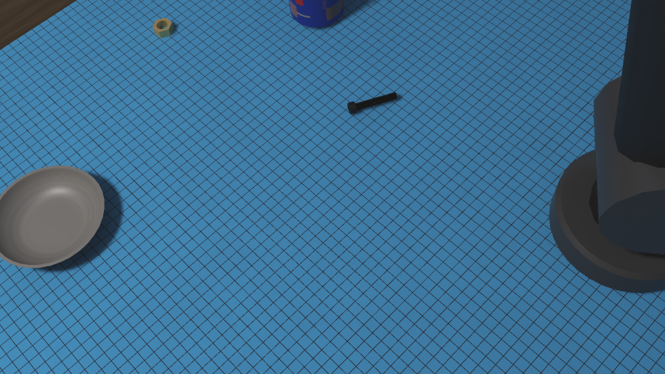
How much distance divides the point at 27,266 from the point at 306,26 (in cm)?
38.0

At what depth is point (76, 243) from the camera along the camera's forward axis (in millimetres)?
660

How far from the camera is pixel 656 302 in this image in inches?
23.87

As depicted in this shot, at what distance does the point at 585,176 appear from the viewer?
24.94 inches

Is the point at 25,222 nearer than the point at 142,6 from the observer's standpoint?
Yes

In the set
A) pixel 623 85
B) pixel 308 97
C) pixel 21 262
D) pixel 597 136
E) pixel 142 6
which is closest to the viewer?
pixel 623 85

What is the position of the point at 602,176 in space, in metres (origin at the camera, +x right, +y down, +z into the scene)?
(0.206, -0.008, 0.541)

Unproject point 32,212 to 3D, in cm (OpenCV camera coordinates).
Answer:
(-28.9, 2.5, 68.2)

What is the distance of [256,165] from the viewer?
0.701 metres

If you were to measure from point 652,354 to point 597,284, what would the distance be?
7.1cm

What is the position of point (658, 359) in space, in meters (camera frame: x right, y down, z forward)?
(0.268, 0.142, 0.581)

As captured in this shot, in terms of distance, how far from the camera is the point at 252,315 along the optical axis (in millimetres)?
620

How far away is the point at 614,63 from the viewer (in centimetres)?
74.1

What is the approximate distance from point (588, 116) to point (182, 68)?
428mm

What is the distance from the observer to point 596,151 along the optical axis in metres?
0.562

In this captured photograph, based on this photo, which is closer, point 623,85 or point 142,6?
point 623,85

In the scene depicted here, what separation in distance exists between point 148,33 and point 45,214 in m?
0.244

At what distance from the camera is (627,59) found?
0.458 metres

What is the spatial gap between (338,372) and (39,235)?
0.312m

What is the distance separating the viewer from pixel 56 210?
682 mm

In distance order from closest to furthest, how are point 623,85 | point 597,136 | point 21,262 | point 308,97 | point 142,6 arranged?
point 623,85, point 597,136, point 21,262, point 308,97, point 142,6

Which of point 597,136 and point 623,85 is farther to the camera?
point 597,136

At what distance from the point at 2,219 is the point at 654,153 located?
56.5cm
